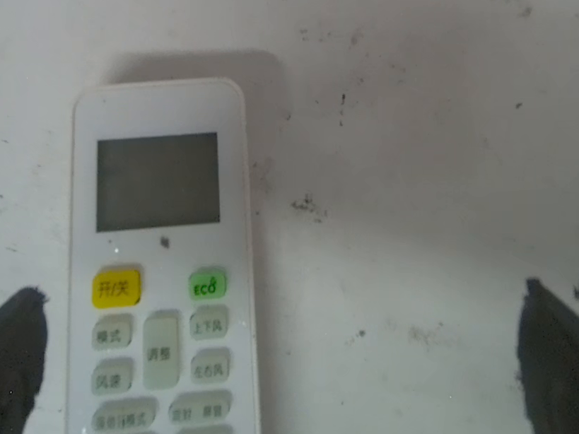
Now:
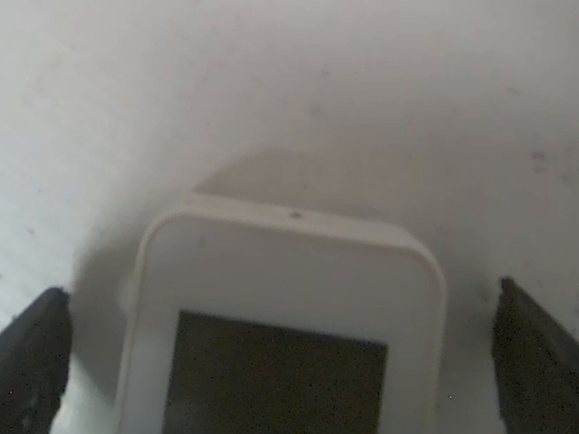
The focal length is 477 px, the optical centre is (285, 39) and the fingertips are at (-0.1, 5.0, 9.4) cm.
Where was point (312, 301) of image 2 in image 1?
[171, 118]
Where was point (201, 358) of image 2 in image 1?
[113, 165]
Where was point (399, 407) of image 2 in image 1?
[228, 165]
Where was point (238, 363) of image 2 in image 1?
[135, 163]
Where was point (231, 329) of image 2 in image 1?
[128, 144]
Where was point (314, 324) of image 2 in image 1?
[175, 131]
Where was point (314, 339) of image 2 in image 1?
[176, 139]
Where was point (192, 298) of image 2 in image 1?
[103, 132]
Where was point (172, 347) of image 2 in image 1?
[95, 162]
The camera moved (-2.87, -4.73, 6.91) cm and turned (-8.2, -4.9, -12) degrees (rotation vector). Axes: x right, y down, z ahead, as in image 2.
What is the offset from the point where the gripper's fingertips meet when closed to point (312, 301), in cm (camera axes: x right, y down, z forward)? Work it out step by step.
In image 1: (171, 118)
Lens distortion: small
Without the rotation = (171, 118) rotated by (8.2, 4.9, 12) degrees = (208, 28)
Disparity in y = 28 − 301 = -273 px
Pixels from centre = 28 − 39 = -11 px
Depth = (focal length × move down − pixels from centre × move ahead) / disparity = (477 × (-4.73) − (-11) × 6.91) / (-273) = (-2256.21 − (-76.01)) / (-273) = -2180.2 / (-273) = 8.0 cm
Right of the camera ≈ 0.5 cm
Down from the camera ≈ 4.1 cm
From the fingertips = (right, down, depth) − fingertips = (0.5, 4.1, 8.0) − (-0.1, 5.0, 9.4) = (0.6, -0.9, -1.4) cm
Between the fingers? maybe
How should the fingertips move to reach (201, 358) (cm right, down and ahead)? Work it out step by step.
In image 1: (113, 165)
Lens distortion: small
Without the rotation = (113, 165) rotated by (8.2, 4.9, 12) degrees = (147, 60)
Disparity in y = 60 − 358 = -298 px
Pixels from centre = 60 − 39 = 21 px
Depth = (focal length × move down − pixels from centre × move ahead) / disparity = (477 × (-4.73) − 21 × 6.91) / (-298) = (-2256.21 − 145.11) / (-298) = -2401.32 / (-298) = 8.1 cm
Right of the camera ≈ -1.4 cm
Down from the camera ≈ 5.0 cm
From the fingertips = (right, down, depth) − fingertips = (-1.4, 5.0, 8.1) − (-0.1, 5.0, 9.4) = (-1.3, 0.0, -1.3) cm
Between the fingers? yes
